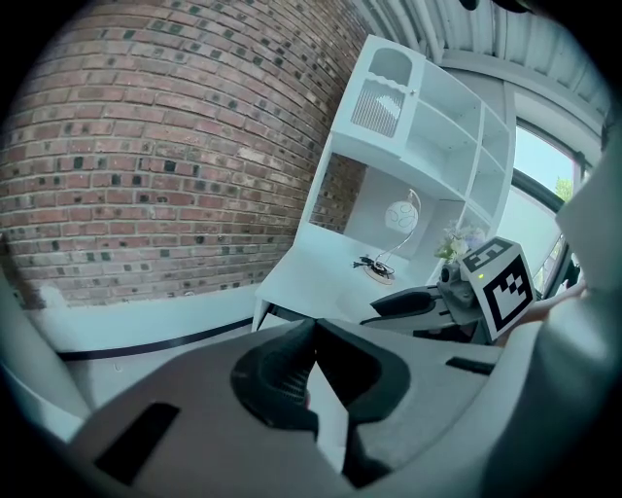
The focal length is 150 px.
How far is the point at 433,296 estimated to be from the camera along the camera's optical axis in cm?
15.2

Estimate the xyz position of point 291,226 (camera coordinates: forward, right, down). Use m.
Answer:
(0.938, -0.142, -0.144)

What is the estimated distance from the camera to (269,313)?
0.42m

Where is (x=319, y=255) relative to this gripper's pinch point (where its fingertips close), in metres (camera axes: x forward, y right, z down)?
(0.560, 0.020, -0.022)

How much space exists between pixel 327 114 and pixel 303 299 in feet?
3.24

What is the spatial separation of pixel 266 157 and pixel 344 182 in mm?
678

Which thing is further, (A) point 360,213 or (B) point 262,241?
(A) point 360,213

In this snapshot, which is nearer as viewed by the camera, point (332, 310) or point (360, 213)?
point (332, 310)

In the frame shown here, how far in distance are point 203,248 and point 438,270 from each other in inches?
46.40

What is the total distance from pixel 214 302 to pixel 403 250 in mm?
1234

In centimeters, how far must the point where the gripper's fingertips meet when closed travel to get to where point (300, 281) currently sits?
32.2

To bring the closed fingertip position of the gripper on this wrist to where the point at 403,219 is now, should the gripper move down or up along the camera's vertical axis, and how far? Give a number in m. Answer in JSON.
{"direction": "up", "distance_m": 0.164}

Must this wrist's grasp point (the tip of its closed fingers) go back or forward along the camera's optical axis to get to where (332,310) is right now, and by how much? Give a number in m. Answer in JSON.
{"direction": "forward", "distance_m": 0.242}

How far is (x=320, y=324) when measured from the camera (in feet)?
0.33

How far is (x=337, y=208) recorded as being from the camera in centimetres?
119.6

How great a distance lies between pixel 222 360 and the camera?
0.157ft

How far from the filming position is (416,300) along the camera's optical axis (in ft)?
0.57

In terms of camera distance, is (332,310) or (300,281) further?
(300,281)

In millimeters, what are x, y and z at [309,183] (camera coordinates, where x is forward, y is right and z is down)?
(874, -22, -408)

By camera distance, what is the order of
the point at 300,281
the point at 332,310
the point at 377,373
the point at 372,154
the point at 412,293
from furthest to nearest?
the point at 372,154 > the point at 300,281 > the point at 332,310 > the point at 412,293 > the point at 377,373

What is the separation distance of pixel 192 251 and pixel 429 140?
1422 mm

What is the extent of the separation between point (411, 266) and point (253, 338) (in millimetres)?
999

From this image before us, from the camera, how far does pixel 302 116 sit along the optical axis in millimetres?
611

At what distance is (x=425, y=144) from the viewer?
25.32 inches

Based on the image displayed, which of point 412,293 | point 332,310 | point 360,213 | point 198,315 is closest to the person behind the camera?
point 412,293

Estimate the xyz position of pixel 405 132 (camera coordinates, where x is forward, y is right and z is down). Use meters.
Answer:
(0.445, 0.375, -0.470)

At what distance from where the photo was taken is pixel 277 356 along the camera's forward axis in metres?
0.06
